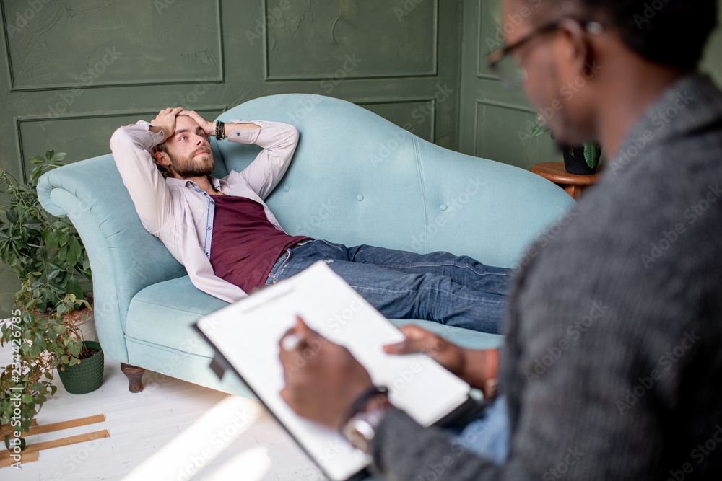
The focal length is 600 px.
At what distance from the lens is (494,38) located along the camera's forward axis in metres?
3.37

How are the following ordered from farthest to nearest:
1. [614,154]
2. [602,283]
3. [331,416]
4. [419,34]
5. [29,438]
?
[419,34] → [29,438] → [331,416] → [614,154] → [602,283]

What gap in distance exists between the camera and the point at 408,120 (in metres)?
3.59

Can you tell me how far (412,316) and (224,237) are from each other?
2.33ft

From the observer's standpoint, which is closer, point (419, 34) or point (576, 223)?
point (576, 223)

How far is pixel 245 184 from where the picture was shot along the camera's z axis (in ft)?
7.32

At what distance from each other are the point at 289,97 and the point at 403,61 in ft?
4.40

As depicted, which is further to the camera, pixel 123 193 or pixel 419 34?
pixel 419 34

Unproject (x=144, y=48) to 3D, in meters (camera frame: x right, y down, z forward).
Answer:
(-1.03, -0.92, 2.87)

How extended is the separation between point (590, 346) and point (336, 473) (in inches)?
13.7

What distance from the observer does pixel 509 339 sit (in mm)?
562

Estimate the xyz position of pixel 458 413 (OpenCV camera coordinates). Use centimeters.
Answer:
(13, 22, 77)

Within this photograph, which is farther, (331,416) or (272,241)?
(272,241)

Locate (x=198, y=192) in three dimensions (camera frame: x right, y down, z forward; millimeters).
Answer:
(-573, -170, 2121)

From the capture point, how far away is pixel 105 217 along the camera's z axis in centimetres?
190

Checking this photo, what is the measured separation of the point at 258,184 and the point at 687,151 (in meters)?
1.88

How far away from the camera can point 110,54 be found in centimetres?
281

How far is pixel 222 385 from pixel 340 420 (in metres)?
1.21

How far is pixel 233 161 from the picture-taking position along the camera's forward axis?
2.40 meters

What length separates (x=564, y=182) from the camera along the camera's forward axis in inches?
96.2

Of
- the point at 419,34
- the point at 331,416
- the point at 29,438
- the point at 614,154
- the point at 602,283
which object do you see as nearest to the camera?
the point at 602,283

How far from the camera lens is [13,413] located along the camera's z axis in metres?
1.75

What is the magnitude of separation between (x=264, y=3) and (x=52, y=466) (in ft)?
7.66
